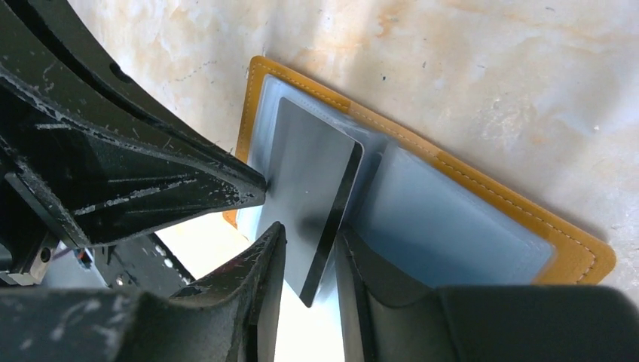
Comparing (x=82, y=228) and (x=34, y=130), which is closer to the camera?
(x=34, y=130)

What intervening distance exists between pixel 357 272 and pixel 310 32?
0.370 feet

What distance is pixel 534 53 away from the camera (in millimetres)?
99

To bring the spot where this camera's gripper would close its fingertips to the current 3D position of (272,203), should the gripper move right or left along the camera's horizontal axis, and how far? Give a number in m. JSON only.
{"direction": "left", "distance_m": 0.020}

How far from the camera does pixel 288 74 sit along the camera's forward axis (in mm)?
157

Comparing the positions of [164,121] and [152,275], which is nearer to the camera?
[164,121]

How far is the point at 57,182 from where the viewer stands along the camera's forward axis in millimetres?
118

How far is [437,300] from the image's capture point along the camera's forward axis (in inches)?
1.44

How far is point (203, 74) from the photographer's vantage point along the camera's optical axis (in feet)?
0.67

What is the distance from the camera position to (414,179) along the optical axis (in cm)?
12.0

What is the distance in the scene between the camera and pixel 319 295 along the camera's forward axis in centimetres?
17.1

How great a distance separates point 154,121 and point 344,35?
0.283 feet

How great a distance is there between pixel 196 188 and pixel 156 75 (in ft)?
0.47

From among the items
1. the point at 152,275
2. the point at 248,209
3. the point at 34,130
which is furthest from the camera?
the point at 152,275

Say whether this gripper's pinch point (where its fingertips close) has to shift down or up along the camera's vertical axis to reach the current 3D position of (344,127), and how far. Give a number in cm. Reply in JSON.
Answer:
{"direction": "up", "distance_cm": 4.2}

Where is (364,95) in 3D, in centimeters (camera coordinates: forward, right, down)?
(13.8, 1.9, -3.7)

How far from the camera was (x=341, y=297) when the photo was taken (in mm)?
111

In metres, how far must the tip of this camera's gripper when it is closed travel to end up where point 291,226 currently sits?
0.01

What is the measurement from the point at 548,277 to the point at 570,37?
0.237ft

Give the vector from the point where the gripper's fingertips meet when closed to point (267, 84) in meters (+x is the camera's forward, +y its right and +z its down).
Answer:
(0.011, -0.022, -0.069)

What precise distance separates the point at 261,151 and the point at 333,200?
0.05 m

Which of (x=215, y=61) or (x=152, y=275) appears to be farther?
(x=152, y=275)

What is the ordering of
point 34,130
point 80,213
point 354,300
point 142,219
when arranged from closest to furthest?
1. point 354,300
2. point 34,130
3. point 80,213
4. point 142,219

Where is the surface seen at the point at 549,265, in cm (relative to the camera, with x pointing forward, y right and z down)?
(10.0, 7.1, 2.6)

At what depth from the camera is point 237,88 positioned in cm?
18.7

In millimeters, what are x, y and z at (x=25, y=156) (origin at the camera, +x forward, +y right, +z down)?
(103, -95, -9)

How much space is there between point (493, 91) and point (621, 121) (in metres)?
0.03
